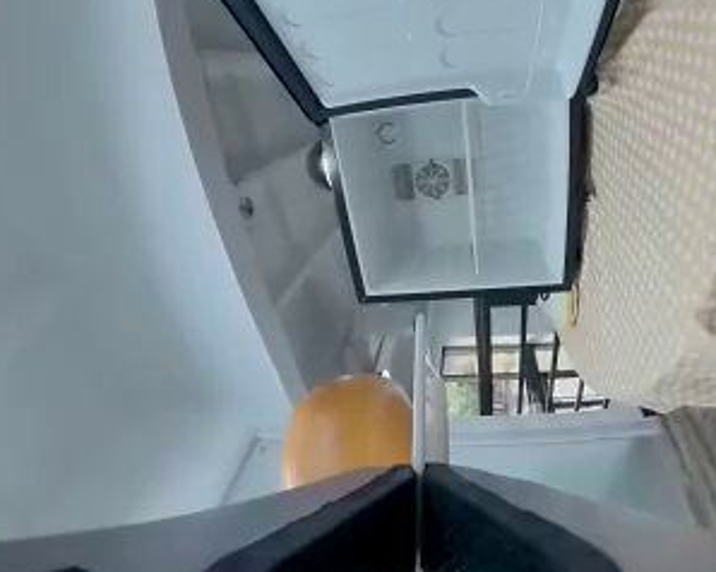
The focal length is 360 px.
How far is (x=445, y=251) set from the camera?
34.73 inches

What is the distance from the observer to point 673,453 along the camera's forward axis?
4.283ft

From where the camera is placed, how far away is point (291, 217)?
3394 mm

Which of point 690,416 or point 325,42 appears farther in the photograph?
point 690,416

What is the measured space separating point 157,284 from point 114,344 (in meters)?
0.811

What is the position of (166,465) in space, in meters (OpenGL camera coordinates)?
(-1.258, -1.129, -2.141)

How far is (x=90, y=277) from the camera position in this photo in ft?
7.122

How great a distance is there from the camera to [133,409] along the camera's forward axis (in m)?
2.623

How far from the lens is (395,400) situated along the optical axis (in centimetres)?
14.6

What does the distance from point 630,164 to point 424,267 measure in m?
0.500

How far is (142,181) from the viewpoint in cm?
173.5

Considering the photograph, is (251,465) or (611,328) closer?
(611,328)

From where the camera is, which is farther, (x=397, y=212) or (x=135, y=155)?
(x=135, y=155)

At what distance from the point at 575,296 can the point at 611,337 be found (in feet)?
0.646

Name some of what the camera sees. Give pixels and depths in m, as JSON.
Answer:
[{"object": "food", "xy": [344, 429], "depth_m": 0.141}]

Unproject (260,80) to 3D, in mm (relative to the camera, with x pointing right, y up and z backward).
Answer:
(-863, 1712, -2850)

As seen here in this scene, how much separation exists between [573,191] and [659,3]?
37.0 cm

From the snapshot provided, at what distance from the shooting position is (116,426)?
2468mm
